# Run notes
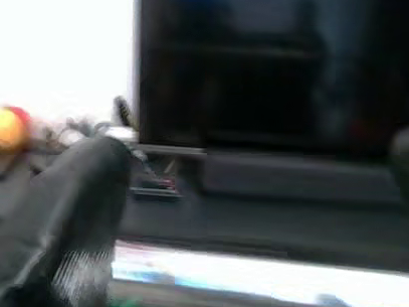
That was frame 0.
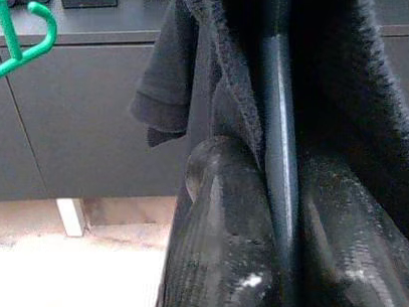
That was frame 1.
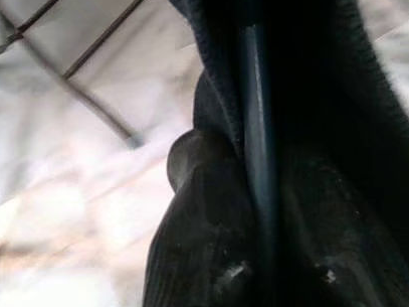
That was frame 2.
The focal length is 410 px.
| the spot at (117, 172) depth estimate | 37.7 inches. |
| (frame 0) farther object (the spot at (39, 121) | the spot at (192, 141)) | The spot at (39, 121). |
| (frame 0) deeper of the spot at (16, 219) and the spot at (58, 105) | The spot at (58, 105). |
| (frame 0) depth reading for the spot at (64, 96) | 40.3 inches. |
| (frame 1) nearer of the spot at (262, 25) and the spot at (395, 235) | The spot at (395, 235). |
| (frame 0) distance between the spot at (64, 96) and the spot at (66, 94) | 0.3 inches. |
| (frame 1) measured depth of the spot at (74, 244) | 38.7 inches. |
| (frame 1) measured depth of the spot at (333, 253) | 2.3 inches. |
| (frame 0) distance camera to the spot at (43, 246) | 2.4 inches. |
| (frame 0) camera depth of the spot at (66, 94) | 40.2 inches. |
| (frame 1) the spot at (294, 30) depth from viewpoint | 3.3 inches. |
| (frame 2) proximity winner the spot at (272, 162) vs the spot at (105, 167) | The spot at (272, 162). |
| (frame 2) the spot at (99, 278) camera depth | 31.8 inches. |
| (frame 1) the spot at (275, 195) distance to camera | 2.7 inches. |
